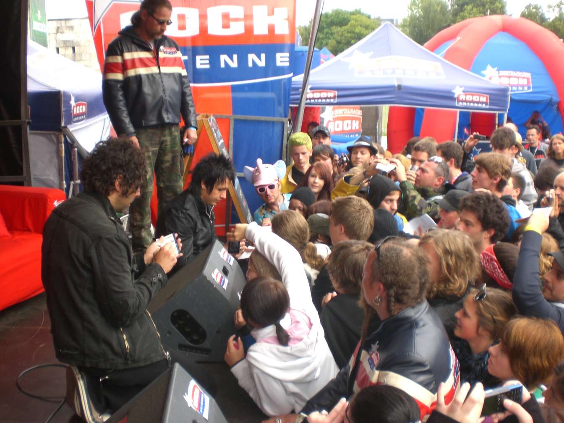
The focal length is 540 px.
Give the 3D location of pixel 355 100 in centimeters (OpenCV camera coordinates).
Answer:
(122, -183, 885)

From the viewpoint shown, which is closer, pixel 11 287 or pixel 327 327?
pixel 327 327

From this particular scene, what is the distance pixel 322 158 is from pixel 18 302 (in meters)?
3.54

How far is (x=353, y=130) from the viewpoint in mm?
17281

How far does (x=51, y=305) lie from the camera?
94.0 inches

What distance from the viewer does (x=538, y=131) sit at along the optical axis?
32.7 feet

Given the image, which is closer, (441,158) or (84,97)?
(441,158)

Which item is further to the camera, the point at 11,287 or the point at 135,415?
the point at 11,287

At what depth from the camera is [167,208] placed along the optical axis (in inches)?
156

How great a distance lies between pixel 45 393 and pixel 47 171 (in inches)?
211

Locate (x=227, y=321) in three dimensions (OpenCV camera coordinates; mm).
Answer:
(-330, 667, 3256)

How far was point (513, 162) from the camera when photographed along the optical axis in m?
5.20

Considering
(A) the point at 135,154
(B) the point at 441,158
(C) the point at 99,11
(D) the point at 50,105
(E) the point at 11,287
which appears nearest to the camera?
(A) the point at 135,154

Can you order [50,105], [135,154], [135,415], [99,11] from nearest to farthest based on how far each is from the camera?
1. [135,415]
2. [135,154]
3. [99,11]
4. [50,105]

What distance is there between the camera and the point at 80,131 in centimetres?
873

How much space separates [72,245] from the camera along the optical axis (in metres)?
2.28

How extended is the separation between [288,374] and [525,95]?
16.2 m

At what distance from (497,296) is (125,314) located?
5.57ft

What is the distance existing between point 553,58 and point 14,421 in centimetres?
1772

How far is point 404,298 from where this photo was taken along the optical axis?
1985mm

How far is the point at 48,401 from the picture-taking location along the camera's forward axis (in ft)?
10.4

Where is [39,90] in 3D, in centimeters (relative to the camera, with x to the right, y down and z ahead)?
(-348, -173, 768)

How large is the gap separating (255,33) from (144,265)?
4.10 metres
